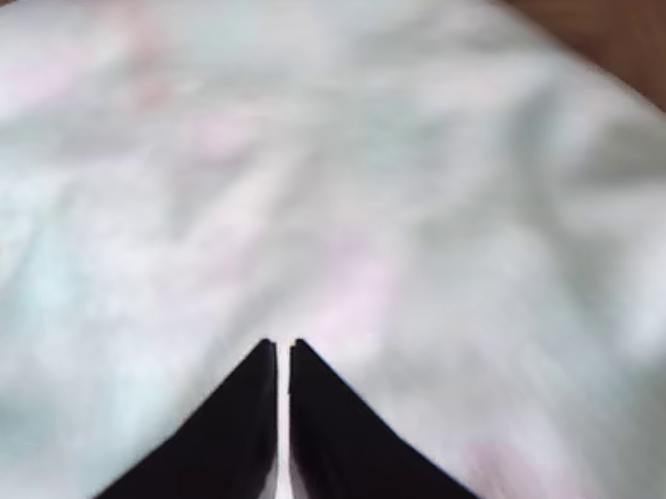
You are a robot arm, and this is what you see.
Range to the surface at (499, 92), in centimetres? -> Approximately 24.6 centimeters
Range to the surface at (436, 114), in centimetres? -> Approximately 24.8 centimeters
Range to the surface at (501, 377), in centimetres? -> Approximately 20.8 centimeters
Range to the surface at (389, 247), in centimetres? -> Approximately 23.1 centimeters
Range to the surface at (363, 426), in centimetres? -> Approximately 10.0 centimeters
Range to the surface at (333, 275), in centimetres? -> Approximately 23.1 centimeters
Depth estimate for the surface at (625, 91), please. I need it in centimetres. -> Approximately 23.5 centimeters
How far apart are the surface at (499, 92) and the surface at (363, 426) in real space, point to point, in centimetres? -> Approximately 17.0 centimeters
